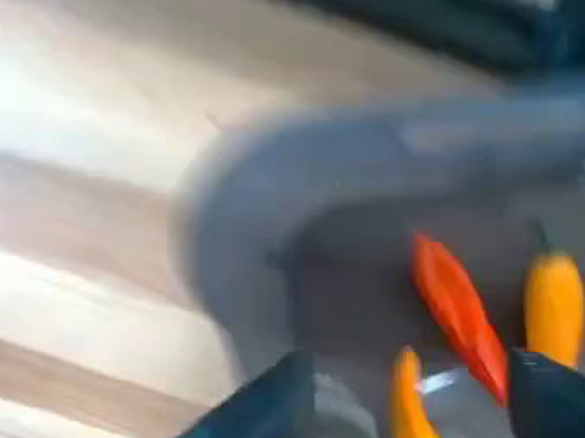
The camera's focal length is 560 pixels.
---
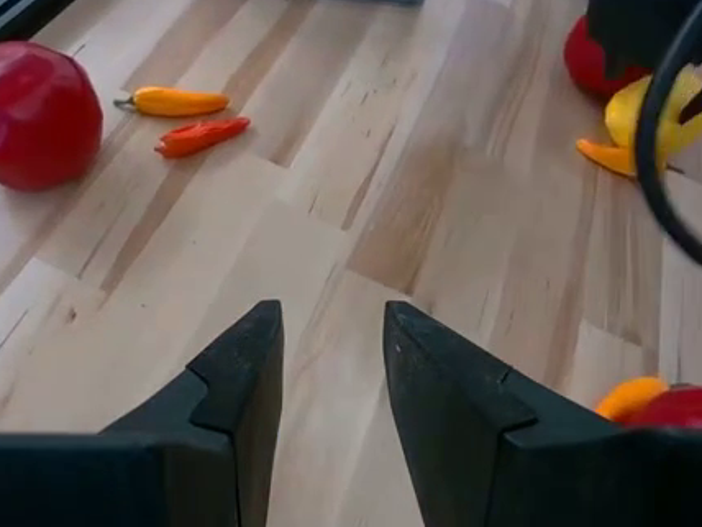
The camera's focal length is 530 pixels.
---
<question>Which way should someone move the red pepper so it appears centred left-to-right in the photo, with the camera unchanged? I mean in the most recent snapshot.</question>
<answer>right</answer>
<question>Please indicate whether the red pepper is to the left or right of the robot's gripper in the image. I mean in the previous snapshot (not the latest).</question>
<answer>right</answer>
